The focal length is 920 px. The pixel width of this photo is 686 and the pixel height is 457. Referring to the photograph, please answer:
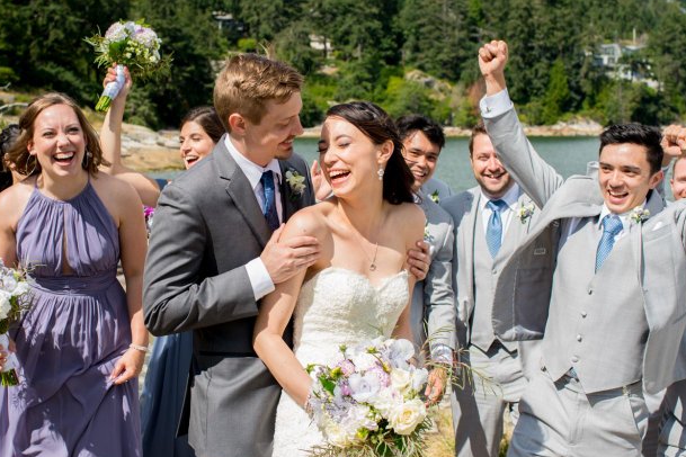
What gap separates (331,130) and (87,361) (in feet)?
6.40

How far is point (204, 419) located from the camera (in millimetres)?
3666

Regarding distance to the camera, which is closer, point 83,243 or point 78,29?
point 83,243

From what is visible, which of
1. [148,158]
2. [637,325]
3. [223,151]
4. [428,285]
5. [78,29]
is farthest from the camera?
[78,29]

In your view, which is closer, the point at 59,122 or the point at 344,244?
the point at 344,244

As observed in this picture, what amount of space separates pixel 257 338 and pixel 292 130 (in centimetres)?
84

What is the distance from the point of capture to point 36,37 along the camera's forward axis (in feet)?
172

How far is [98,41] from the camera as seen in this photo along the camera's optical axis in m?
6.17

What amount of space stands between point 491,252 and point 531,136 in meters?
77.0

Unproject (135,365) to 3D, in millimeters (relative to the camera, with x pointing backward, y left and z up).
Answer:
(-4748, 1077, -712)

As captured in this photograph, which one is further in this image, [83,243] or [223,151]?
[83,243]

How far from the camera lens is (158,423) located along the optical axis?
5377 mm

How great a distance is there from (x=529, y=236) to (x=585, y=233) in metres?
0.26

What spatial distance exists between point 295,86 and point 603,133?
1.85 m

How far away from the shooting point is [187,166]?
548cm

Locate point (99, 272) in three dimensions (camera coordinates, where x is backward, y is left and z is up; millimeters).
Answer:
(-4798, 1280, -234)

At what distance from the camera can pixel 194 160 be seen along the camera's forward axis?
5.49m

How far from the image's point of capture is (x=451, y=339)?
5.08 metres

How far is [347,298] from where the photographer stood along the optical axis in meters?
3.68

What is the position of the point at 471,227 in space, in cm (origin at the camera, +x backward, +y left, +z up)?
(-575, -79, 0)

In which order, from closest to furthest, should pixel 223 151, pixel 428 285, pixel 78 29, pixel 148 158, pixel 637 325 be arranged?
pixel 223 151
pixel 637 325
pixel 428 285
pixel 148 158
pixel 78 29

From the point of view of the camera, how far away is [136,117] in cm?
5134

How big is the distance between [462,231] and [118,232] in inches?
83.2
